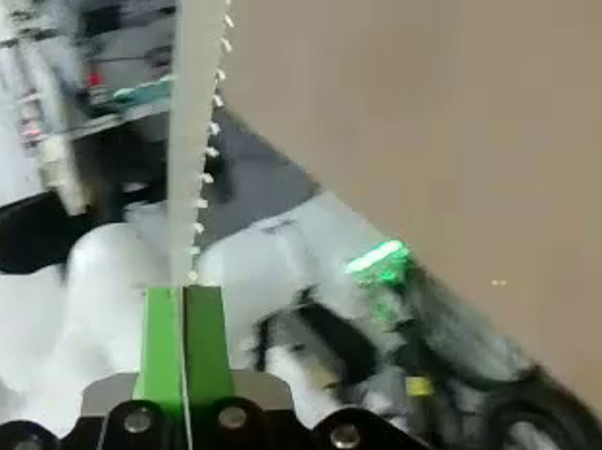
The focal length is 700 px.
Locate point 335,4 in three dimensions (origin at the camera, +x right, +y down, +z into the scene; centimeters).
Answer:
(3.3, -19.6, 60.4)

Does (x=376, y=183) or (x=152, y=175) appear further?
(x=152, y=175)

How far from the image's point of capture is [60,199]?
2.604 metres

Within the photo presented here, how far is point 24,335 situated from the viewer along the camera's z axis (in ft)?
9.652

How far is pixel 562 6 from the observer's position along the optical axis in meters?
0.397

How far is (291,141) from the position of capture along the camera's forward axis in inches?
30.20

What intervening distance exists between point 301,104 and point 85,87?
2476mm

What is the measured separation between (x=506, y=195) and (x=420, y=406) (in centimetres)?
46.9

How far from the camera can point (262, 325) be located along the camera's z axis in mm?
868

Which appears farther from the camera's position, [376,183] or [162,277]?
[162,277]

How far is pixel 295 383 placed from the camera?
3.999 ft

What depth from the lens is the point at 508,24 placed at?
44.1cm

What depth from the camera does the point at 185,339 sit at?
0.128m

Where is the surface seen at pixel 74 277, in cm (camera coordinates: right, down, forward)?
(-26.3, 6.4, 78.6)

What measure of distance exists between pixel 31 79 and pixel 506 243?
7.468 ft

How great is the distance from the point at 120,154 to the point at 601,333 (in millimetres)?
2864

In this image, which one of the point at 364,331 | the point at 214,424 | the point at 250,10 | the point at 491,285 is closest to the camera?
the point at 214,424
